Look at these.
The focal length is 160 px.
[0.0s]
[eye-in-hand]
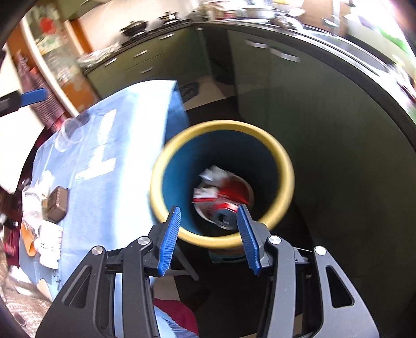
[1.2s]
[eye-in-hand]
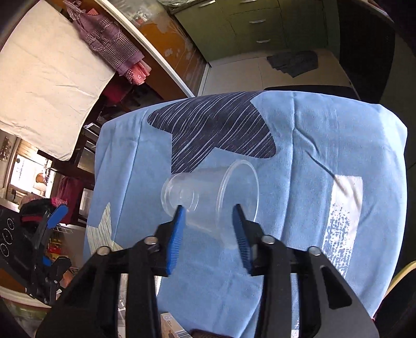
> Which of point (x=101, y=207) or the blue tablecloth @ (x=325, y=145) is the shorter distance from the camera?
blue tablecloth @ (x=325, y=145)
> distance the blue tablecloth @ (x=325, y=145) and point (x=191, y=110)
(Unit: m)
0.193
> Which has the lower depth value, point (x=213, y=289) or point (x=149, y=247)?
point (x=149, y=247)
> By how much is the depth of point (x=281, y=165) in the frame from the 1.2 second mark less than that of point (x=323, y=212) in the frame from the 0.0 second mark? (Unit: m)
0.318
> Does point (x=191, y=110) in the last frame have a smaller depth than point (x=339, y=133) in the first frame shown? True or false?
True.
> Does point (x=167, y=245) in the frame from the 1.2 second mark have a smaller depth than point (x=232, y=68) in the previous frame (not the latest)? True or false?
True.
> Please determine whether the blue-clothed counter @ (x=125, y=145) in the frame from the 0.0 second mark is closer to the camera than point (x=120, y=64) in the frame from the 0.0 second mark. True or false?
True.
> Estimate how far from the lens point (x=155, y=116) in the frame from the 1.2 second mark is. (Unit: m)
0.275
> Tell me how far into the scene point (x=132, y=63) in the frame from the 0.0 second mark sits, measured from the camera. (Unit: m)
1.296
